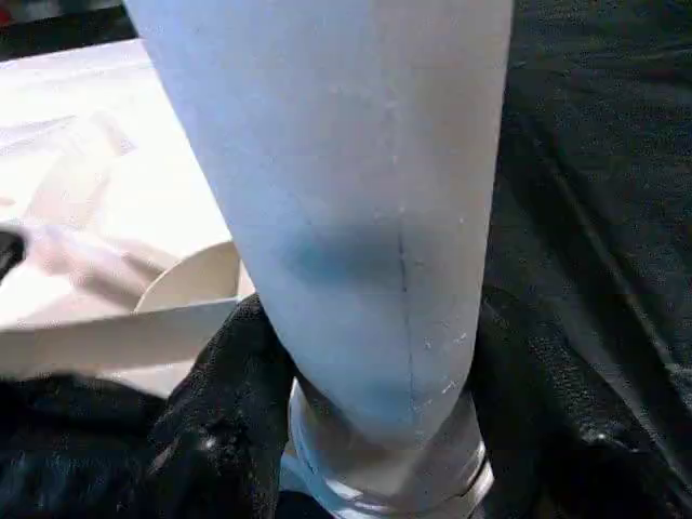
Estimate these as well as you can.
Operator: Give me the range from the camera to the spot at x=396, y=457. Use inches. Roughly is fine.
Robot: About 4 inches.
